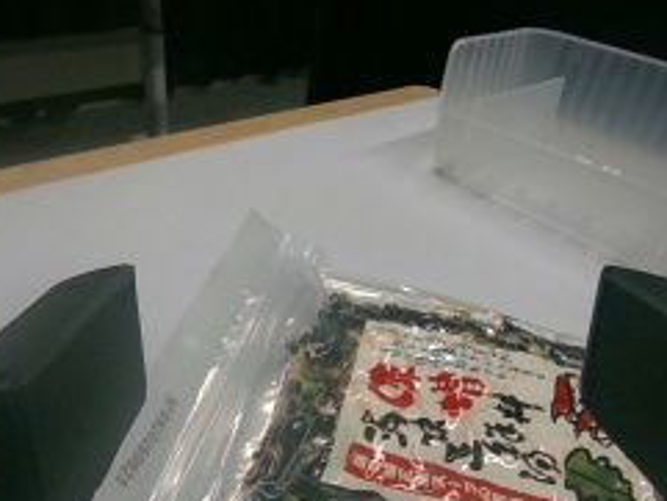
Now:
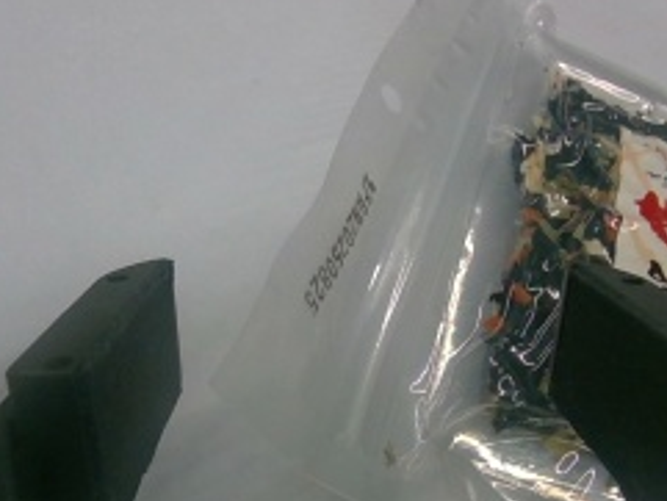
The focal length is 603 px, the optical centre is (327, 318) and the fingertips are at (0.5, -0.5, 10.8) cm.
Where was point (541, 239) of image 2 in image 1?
[294, 410]
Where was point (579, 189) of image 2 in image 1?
[325, 371]
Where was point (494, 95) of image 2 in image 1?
[272, 321]
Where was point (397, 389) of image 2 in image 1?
out of view
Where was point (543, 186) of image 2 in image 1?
[301, 374]
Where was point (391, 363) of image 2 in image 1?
out of view
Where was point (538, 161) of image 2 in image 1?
[299, 358]
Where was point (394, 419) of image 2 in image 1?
out of view
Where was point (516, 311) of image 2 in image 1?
[267, 462]
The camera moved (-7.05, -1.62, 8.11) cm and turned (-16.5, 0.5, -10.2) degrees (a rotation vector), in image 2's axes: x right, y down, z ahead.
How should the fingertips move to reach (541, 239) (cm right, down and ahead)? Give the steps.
In image 1: (294, 410)
Lens distortion: small
Corrected for the turn = (294, 410) rotated by (16.5, -0.5, 10.2) degrees = (288, 228)
Parallax in x = 288 − 541 = -253 px
Pixels from centre = 288 − 327 = -39 px
Depth = (focal length × move right − pixels from centre × move ahead) / parallax = (603 × (-7.05) − (-39) × 8.11) / (-253) = (-4251.15 − (-316.29)) / (-253) = -3934.86 / (-253) = 15.6 cm
Right of the camera = (x − centre x) × depth / focal length = (541 − 327) × 15.6 / 603 = 5.5 cm
Down from the camera = (y − centre y) × depth / focal length = (239 − 318) × 15.6 / 603 = -2.0 cm
From the fingertips = (right, down, depth) − fingertips = (5.5, -2.0, 15.6) − (0.5, -0.5, 10.8) = (5.0, -1.5, 4.8) cm
Would the fingertips close on that exact spot? no
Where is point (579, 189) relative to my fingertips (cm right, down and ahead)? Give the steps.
In image 1: (325, 371)
Lens distortion: small
Corrected for the turn = (325, 371) rotated by (16.5, -0.5, 10.2) degrees = (326, 195)
Parallax in x = 326 − 579 = -253 px
Pixels from centre = 326 − 327 = -1 px
Depth = (focal length × move right − pixels from centre × move ahead) / parallax = (603 × (-7.05) − (-1) × 8.11) / (-253) = (-4251.15 − (-8.11)) / (-253) = -4243.04 / (-253) = 16.8 cm
Right of the camera = (x − centre x) × depth / focal length = (579 − 327) × 16.8 / 603 = 7.0 cm
Down from the camera = (y − centre y) × depth / focal length = (189 − 318) × 16.8 / 603 = -3.6 cm
From the fingertips = (right, down, depth) − fingertips = (7.0, -3.6, 16.8) − (0.5, -0.5, 10.8) = (6.5, -3.1, 6.0) cm
Would the fingertips close on that exact spot? no
